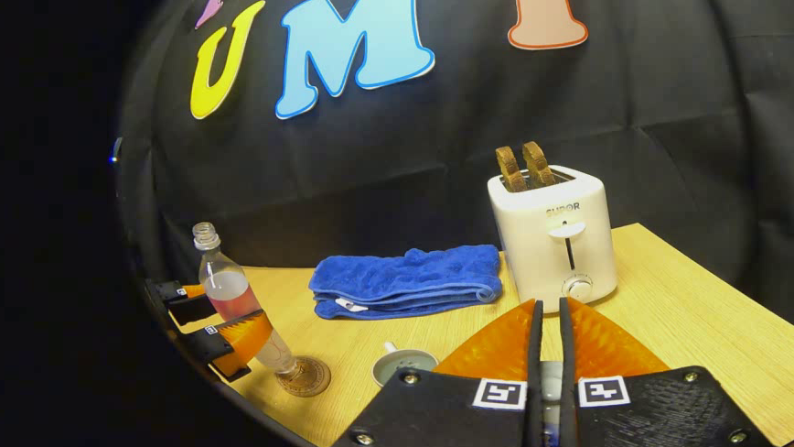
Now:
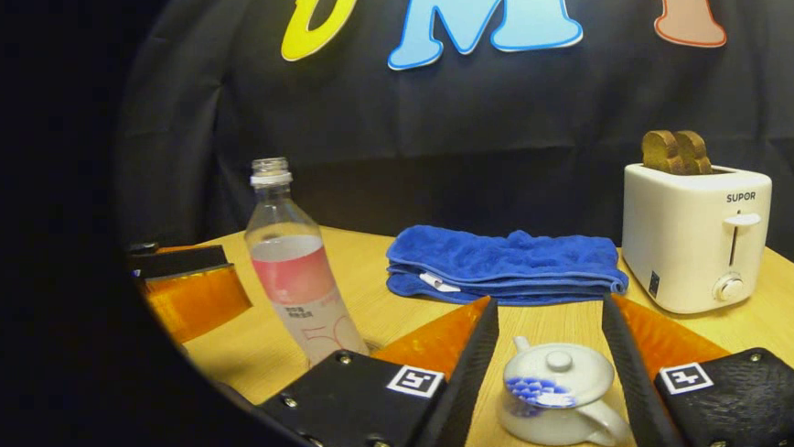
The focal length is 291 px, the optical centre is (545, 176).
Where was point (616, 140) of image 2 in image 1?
[481, 155]
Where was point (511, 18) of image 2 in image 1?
[371, 55]
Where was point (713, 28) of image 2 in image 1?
[573, 26]
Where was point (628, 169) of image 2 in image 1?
[489, 184]
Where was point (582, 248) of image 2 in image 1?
[465, 258]
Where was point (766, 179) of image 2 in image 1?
[598, 184]
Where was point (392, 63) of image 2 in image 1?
[279, 113]
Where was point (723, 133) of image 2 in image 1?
[589, 129]
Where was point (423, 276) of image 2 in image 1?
[338, 300]
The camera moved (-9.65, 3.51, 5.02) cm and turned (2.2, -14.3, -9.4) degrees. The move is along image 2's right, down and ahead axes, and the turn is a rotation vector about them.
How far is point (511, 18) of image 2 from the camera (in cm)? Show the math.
In image 1: (371, 55)
Lens distortion: too large to triangulate
Depth: about 42.6 cm
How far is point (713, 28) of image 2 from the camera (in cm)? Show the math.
In image 1: (573, 26)
Lens distortion: too large to triangulate
Depth: about 42.4 cm
